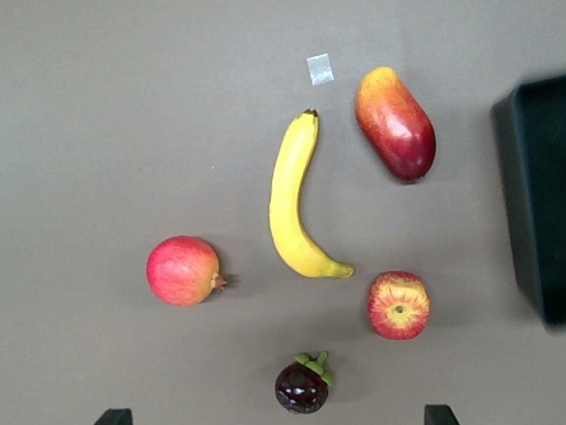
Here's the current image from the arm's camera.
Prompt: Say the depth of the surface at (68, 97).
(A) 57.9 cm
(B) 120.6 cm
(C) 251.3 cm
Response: (A) 57.9 cm

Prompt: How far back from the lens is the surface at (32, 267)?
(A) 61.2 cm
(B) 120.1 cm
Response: (A) 61.2 cm

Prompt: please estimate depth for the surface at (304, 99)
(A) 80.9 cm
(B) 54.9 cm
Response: (B) 54.9 cm

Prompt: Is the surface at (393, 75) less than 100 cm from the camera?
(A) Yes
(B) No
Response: (A) Yes

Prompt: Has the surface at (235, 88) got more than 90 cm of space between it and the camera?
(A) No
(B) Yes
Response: (A) No

